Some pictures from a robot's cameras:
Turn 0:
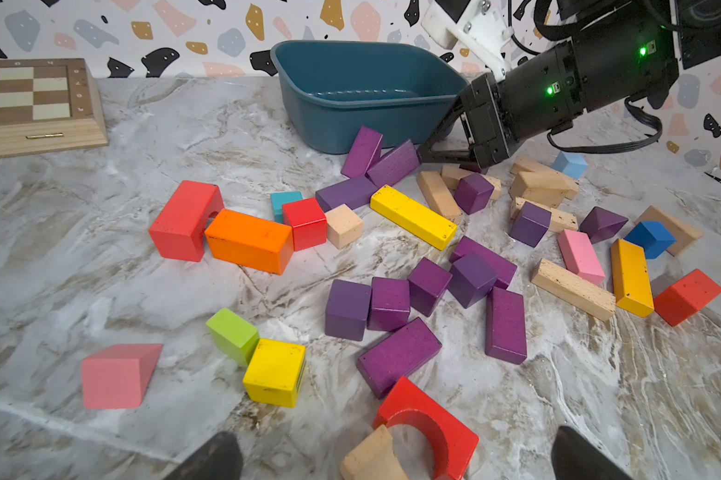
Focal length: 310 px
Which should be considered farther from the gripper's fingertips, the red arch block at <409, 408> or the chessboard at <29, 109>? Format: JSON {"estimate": "chessboard"}
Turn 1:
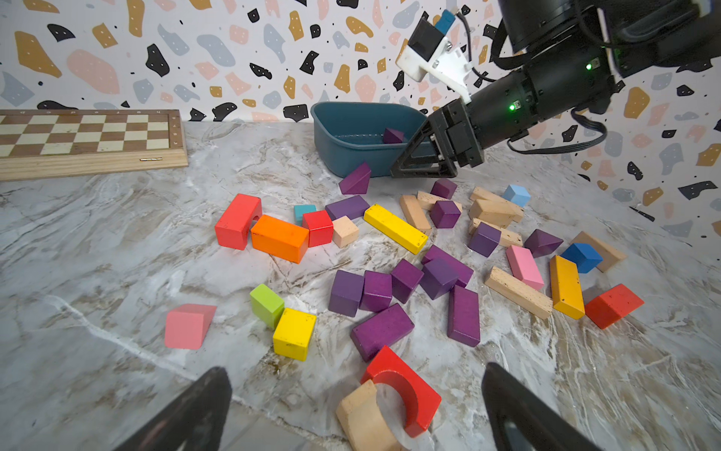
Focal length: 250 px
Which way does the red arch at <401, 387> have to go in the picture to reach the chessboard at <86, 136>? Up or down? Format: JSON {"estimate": "up"}
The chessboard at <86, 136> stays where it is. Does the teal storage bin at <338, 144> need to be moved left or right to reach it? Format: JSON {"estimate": "left"}
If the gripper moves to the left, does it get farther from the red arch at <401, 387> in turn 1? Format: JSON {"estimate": true}
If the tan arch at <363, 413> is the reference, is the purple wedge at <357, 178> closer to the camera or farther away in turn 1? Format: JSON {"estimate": "farther"}
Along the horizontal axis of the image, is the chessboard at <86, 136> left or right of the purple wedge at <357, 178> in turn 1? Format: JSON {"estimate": "left"}
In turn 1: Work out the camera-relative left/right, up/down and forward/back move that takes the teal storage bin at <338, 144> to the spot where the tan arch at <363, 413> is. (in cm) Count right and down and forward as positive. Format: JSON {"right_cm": 3.1, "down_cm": 24.4, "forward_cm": -18.1}
